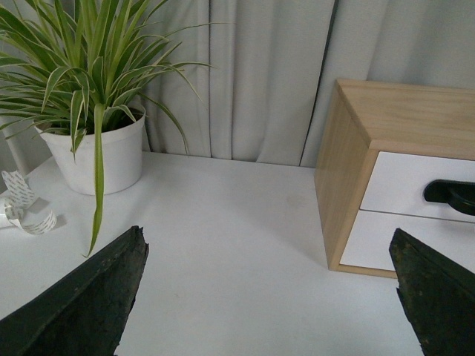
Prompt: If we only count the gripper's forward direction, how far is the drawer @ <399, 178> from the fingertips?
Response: 210 mm.

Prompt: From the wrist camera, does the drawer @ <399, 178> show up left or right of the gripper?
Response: Right.

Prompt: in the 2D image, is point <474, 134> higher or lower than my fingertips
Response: Higher.

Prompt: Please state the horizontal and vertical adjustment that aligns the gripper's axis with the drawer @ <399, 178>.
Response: 173 mm to the right and 92 mm down.

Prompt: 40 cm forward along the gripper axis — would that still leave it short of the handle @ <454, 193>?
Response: No.

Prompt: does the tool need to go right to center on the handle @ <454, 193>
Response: Yes.

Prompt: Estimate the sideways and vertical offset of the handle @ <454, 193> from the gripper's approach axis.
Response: 225 mm to the right and 99 mm down.

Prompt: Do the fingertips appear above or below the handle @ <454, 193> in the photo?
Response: Below.

